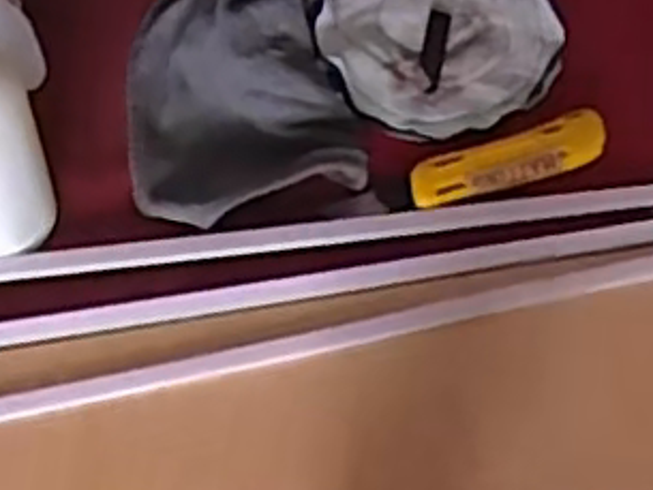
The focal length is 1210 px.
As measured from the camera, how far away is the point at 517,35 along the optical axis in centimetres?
80.3

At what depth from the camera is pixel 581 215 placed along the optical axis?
74.9 cm

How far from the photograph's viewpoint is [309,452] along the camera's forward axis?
2.182 feet

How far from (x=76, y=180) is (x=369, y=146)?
0.603ft

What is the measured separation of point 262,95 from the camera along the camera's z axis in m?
0.75

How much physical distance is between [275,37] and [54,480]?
1.004ft

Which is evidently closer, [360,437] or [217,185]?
[360,437]

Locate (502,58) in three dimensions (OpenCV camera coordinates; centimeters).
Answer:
(11.4, -12.1, 79.4)

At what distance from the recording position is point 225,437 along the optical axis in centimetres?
66.7

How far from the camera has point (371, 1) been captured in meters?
0.81

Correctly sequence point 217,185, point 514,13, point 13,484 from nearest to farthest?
1. point 13,484
2. point 217,185
3. point 514,13

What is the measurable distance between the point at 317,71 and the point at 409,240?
0.12 meters

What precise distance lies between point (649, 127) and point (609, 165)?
3.9 centimetres

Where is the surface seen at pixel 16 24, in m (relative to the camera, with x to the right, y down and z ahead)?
(-0.194, -0.138, 0.738)

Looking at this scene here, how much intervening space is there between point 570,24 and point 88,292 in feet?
1.20

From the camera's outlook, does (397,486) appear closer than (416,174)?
Yes

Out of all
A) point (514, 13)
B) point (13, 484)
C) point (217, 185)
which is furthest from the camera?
point (514, 13)

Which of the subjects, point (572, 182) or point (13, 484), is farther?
point (572, 182)

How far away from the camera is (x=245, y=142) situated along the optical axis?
2.451ft

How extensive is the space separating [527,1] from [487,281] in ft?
0.69

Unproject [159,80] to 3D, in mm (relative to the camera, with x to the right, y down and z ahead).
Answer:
(-109, -108, 779)

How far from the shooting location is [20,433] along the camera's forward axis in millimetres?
665

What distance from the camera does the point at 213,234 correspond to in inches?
28.57
